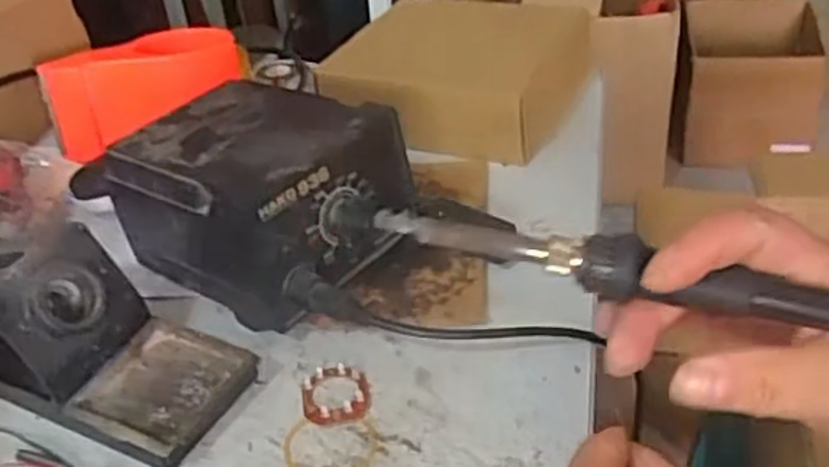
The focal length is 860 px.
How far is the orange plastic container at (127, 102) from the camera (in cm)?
64.8
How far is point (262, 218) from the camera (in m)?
0.46
